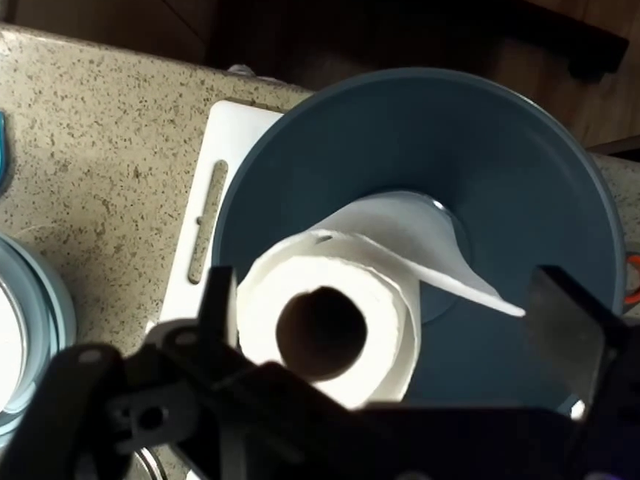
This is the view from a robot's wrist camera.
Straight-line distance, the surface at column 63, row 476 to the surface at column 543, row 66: 1447 mm.
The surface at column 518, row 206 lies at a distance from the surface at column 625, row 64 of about 1095 mm.
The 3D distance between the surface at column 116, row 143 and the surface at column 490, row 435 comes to 536 mm.
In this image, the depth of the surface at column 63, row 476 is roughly 76 mm.
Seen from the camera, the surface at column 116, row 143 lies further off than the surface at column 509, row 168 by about 116 mm.
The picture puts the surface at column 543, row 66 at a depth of 1328 mm.
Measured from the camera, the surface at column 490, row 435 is 92 mm away.
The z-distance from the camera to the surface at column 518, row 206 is 451 mm.
